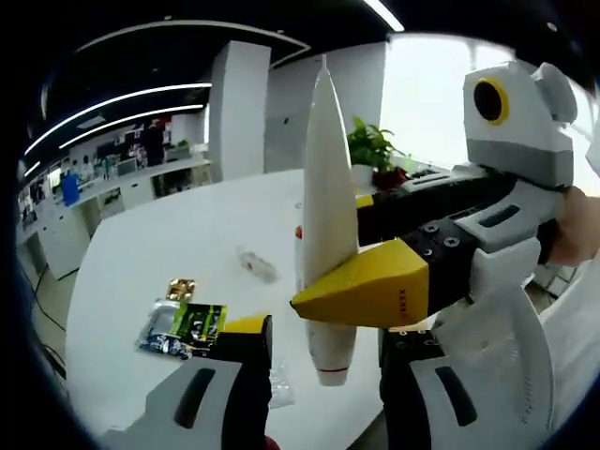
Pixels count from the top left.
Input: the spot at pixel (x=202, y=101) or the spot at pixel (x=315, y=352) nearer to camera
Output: The spot at pixel (x=315, y=352)
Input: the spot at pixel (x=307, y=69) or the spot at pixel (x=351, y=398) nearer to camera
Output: The spot at pixel (x=351, y=398)
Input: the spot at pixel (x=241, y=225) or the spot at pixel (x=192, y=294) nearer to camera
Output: The spot at pixel (x=192, y=294)
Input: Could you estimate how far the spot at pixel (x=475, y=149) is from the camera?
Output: About 9 cm
